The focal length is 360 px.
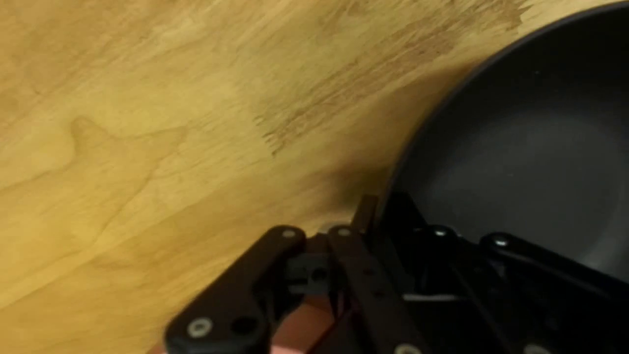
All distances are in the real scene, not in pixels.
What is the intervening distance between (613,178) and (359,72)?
138 mm

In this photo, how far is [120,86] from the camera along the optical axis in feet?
0.628

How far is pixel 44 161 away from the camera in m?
0.209

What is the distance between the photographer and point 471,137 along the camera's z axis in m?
0.177

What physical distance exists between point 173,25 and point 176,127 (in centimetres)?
5.2

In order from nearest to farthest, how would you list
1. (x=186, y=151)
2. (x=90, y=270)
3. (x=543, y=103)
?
(x=543, y=103) < (x=186, y=151) < (x=90, y=270)

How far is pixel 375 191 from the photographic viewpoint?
19.9 centimetres

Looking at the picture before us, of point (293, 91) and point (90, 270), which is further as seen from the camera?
point (90, 270)

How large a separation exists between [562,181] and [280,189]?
0.148m

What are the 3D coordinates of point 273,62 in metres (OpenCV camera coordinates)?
(-0.021, -0.059, 0.181)

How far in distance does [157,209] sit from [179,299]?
0.208 ft

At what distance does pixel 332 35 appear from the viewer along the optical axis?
175mm

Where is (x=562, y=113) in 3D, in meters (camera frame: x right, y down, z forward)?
(0.117, -0.031, 0.171)

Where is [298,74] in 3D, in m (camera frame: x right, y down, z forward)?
(-0.009, -0.052, 0.182)

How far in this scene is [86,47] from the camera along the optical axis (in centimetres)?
18.6

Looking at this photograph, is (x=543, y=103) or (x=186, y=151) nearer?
(x=543, y=103)

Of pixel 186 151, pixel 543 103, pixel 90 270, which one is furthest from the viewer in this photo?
pixel 90 270

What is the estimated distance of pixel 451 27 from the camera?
0.170 meters

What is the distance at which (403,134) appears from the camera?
0.188 metres

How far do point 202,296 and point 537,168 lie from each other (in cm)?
17.2

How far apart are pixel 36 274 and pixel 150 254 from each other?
0.273 ft

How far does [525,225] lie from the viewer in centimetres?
19.5

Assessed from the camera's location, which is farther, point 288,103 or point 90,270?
point 90,270
